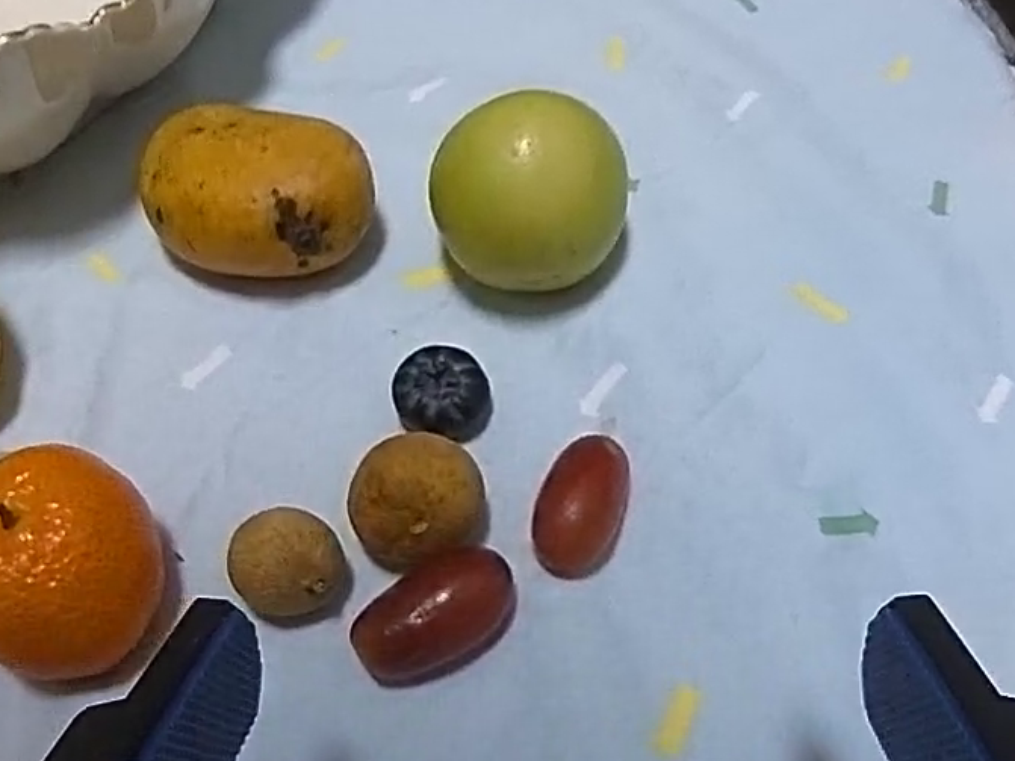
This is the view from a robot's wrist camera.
Prompt: Hey, in this wrist-cam shot, is the green fruit at (525,177) down or up from the blueberry? Answer in JSON.
Response: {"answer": "up"}

Prompt: where is the blueberry at (440,388) relative to the mango at (247,191) in camera left/right, up/down, forward/back terms? In cm, please. Positive means left and down and forward. Answer in JSON.
Response: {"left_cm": -4.7, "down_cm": 4.5, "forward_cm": -0.7}

Prompt: left or right: which way does the mango go to reach the green fruit at (525,177)? Answer in JSON.
Response: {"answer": "right"}

Prompt: Is the measured width of the green fruit at (525,177) above 7.5 cm? Answer in JSON.
Response: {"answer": false}

